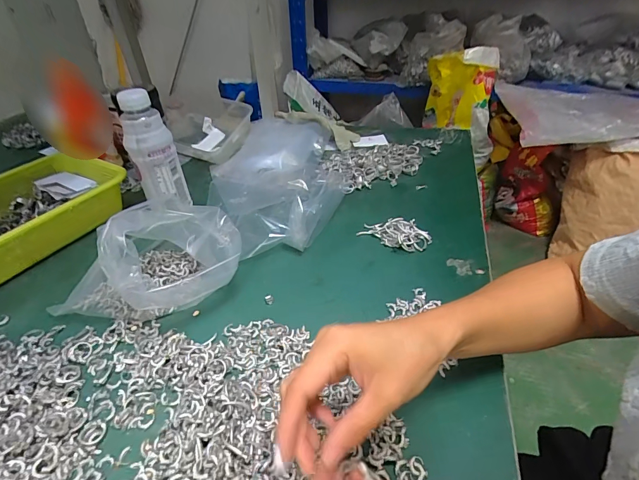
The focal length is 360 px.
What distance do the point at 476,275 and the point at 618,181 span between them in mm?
1266

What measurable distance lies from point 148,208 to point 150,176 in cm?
13.6

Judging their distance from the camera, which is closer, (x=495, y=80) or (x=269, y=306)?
(x=269, y=306)

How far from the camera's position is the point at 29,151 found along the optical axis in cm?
86.4

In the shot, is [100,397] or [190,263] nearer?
[100,397]

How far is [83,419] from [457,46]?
5.505 ft

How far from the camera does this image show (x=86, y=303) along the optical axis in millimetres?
456

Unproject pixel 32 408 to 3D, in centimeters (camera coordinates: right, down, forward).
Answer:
(-26.3, 15.4, 33.0)

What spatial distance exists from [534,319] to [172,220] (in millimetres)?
402

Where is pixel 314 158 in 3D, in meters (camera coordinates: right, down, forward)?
(-0.011, -0.166, 0.738)

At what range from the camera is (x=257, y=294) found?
0.45m

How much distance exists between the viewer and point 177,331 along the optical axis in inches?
16.20

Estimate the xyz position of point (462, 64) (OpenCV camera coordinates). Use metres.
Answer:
(0.543, -0.666, 1.367)

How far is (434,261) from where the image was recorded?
485 mm

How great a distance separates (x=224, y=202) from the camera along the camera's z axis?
0.63 meters

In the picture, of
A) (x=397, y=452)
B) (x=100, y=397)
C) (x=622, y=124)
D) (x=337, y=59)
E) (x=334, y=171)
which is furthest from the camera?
(x=337, y=59)

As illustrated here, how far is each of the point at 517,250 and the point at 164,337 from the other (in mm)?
1570

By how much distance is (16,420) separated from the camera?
1.036ft

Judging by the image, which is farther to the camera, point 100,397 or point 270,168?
point 270,168

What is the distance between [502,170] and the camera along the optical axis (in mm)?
1667

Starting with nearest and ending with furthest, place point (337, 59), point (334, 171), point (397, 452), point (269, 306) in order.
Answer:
point (397, 452) → point (269, 306) → point (334, 171) → point (337, 59)

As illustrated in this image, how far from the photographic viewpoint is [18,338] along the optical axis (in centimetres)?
41.4

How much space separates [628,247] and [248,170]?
56.7 centimetres
